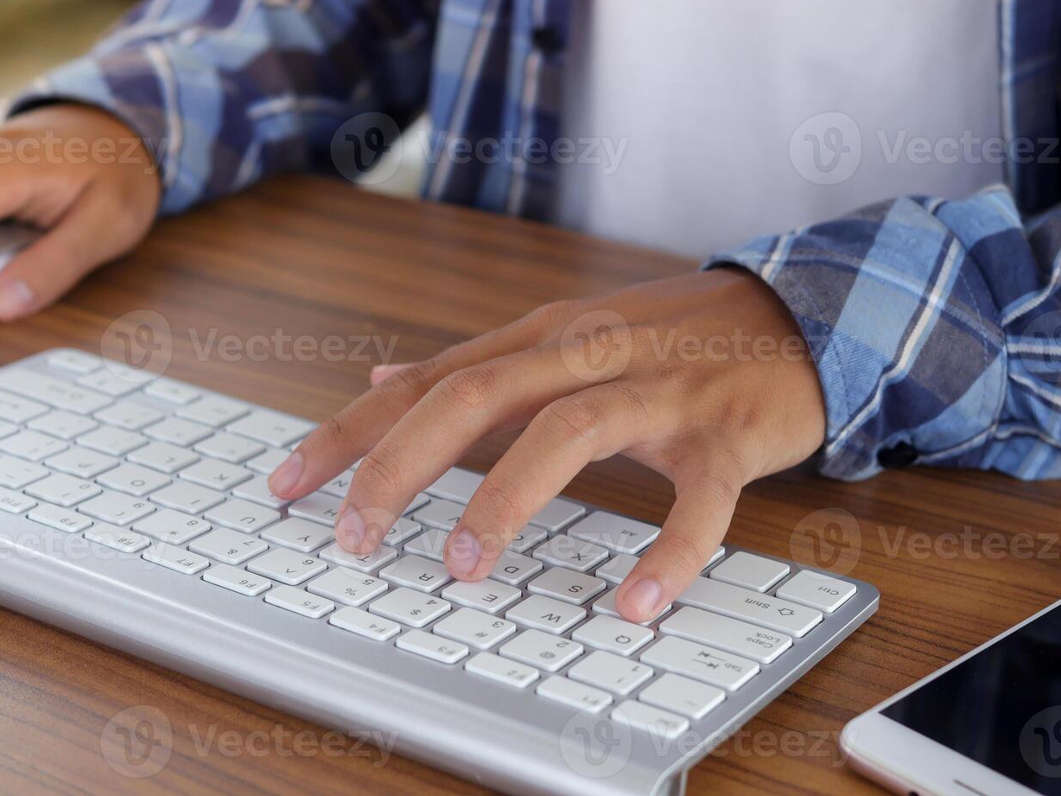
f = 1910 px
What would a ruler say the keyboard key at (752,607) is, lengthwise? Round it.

3 cm

